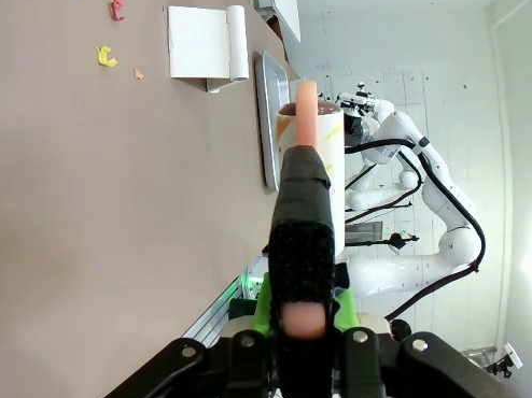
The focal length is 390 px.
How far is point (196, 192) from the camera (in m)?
0.561
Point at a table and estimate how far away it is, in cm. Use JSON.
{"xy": [69, 225], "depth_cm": 29.8}
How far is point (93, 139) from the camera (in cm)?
33.8
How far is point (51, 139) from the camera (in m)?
0.282
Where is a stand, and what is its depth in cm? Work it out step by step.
Position in the image: (204, 42)
Endpoints: (168, 46), (247, 46)
Size in pixels = 247 - 168 = 79 px
Real size: about 11.0 cm
Depth = focal length * real size / size in pixels = 390 * 11.0 / 79 = 54.3 cm
